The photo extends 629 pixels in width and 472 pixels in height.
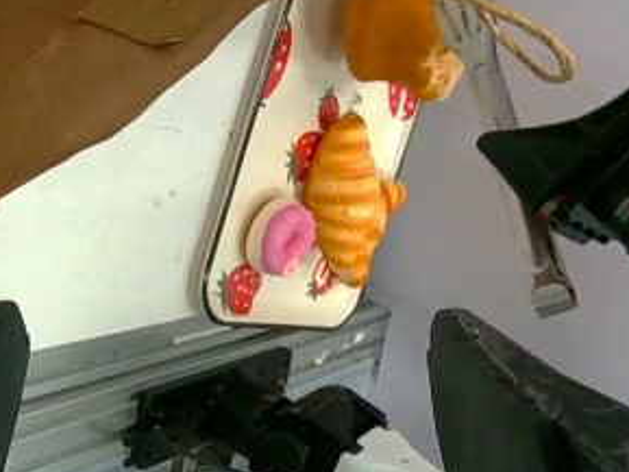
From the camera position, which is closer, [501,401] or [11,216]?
[501,401]

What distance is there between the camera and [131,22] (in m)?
0.25

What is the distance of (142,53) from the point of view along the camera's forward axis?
23.8 centimetres

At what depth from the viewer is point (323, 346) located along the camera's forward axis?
0.91 m

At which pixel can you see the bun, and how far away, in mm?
[397, 25], 678 mm

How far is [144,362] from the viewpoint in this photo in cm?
67.5

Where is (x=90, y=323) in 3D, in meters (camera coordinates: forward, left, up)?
(0.608, 0.162, -0.063)

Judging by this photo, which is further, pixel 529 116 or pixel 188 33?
pixel 529 116

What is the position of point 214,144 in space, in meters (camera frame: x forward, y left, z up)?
(0.666, 0.079, 0.072)

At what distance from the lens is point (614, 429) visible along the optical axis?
0.09 metres

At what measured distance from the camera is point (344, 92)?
2.606ft

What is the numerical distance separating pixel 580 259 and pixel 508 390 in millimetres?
800

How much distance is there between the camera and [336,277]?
0.86 meters

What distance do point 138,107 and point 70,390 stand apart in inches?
17.22

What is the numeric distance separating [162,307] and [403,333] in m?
0.40

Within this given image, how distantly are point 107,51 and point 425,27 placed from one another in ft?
1.55

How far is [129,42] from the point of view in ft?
0.80

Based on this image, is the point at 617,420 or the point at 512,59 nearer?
the point at 617,420
